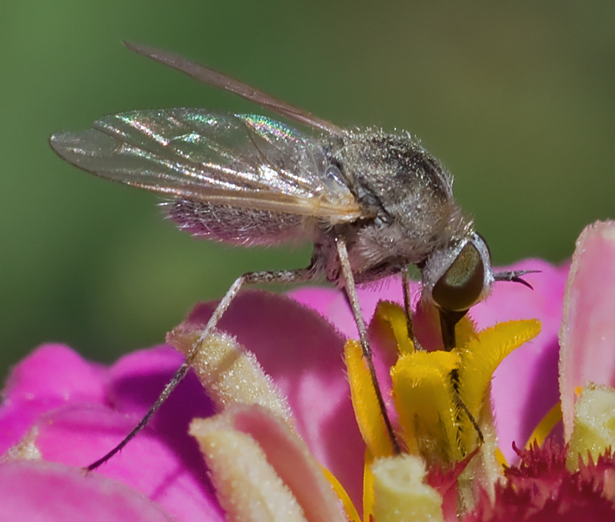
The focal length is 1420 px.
> What is the distance between the camera and the spot at 217,357?
(a) 0.010m
(b) 0.016m
(c) 0.027m
(d) 0.045m
(c) 0.027m
> The bee fly seen at 296,201 closer than 0.014m to the lens?
(a) Yes
(b) No
(b) No
> How far into the scene is the spot at 95,415, counting from the camera?
(a) 0.009m
(b) 0.026m
(c) 0.015m
(b) 0.026m
> At what distance from the camera does the spot at 314,423 appear?
(a) 0.028m
(b) 0.060m
(c) 0.127m
(d) 0.013m
(a) 0.028m
> Quick one: depth of the spot at 470,354?
(a) 0.027m
(b) 0.055m
(a) 0.027m
